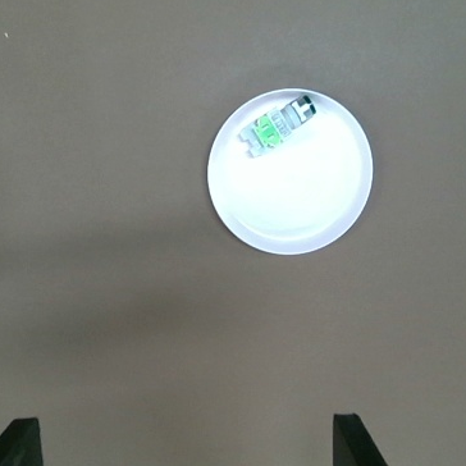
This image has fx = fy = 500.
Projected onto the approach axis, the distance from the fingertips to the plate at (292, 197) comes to 0.42 m.
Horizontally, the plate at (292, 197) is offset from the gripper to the right.
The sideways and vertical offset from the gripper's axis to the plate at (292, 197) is 0.10 m right and 0.06 m up.
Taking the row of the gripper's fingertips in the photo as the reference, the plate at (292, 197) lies above it.
